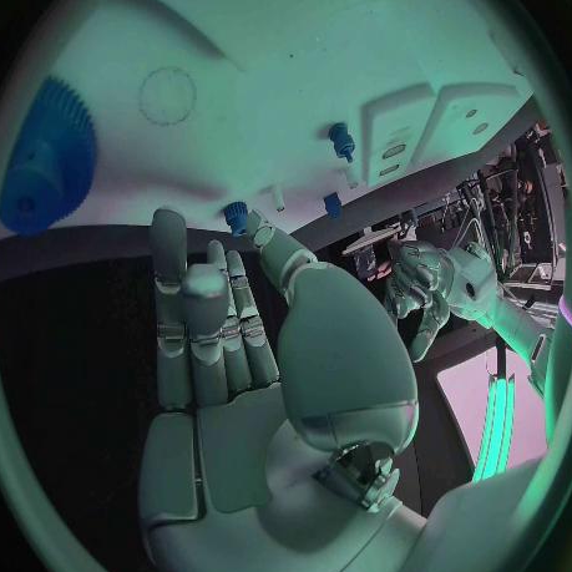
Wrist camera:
In this image, is pixel (186,171) over 4.9 centimeters away from the camera? Answer yes or no.
yes
Pixel (333,121) is how far from the camera?
approx. 9 centimeters
Depth of pixel (338,200) from the viewer?
approx. 19 centimeters
Does pixel (289,187) or pixel (409,226) sit farther from the camera?
pixel (409,226)
Pixel (208,217) — depth?
approx. 14 centimeters
From this vantage point, how far off is pixel (281,187)?
approx. 14 centimeters
